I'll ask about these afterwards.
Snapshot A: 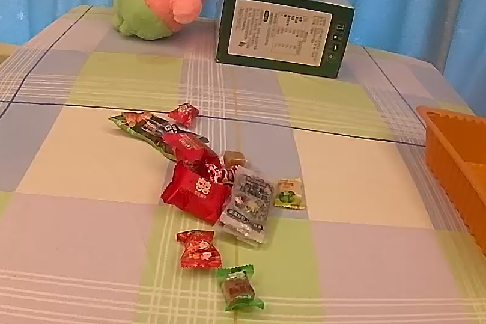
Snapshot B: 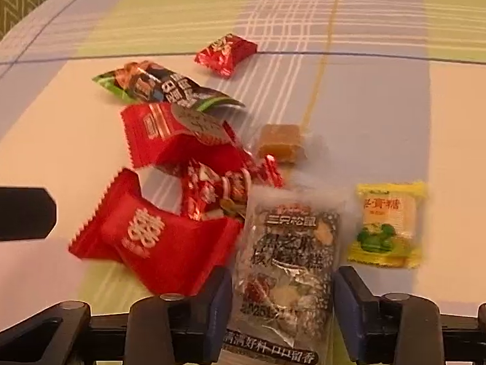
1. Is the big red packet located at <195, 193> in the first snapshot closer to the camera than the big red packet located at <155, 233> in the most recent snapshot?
no
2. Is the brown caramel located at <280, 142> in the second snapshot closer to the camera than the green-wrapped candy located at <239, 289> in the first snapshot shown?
yes
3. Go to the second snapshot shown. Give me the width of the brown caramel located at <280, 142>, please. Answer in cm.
2.4 centimeters
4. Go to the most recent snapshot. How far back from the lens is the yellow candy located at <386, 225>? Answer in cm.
19.5 centimeters
